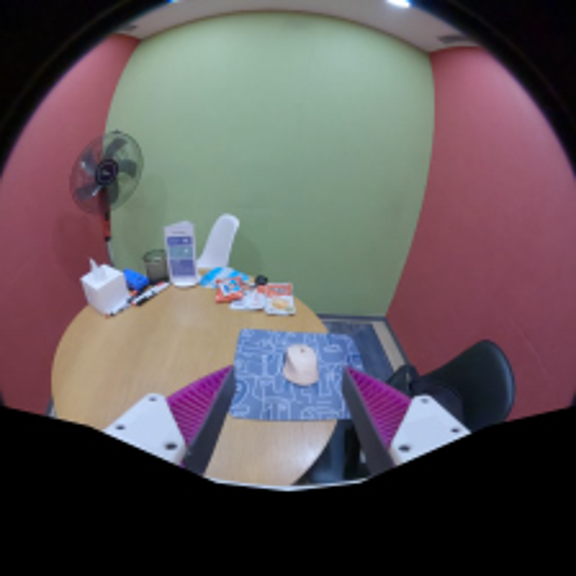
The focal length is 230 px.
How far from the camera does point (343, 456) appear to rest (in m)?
0.508

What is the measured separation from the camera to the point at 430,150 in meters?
1.111

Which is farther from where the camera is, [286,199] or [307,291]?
[307,291]

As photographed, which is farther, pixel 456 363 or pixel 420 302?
pixel 420 302

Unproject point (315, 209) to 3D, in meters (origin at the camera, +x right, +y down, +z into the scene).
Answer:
(0.169, -0.494, 1.367)

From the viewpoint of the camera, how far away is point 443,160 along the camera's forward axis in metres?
1.014

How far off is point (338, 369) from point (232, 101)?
1439 mm

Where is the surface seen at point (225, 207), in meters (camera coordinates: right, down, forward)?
(-0.402, -0.509, 1.326)

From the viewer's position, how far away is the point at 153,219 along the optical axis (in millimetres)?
1305

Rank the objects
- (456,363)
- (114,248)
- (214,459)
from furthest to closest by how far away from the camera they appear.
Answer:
1. (114,248)
2. (456,363)
3. (214,459)

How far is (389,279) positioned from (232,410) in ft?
5.256

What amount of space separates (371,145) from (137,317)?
1.490m

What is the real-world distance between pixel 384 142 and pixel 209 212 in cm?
122.3

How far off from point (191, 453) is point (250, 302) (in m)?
0.599

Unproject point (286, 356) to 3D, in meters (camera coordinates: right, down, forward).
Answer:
(-0.004, 0.146, 0.463)

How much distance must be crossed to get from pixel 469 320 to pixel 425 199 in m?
0.890

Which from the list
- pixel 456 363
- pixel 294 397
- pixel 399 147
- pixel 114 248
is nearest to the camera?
pixel 294 397

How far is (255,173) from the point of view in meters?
1.227

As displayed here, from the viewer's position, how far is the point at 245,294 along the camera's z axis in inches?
26.99

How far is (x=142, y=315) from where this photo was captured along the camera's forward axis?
0.540m

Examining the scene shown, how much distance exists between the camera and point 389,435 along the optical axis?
2.87 inches

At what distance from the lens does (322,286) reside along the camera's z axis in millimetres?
1669

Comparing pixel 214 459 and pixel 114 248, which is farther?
pixel 114 248
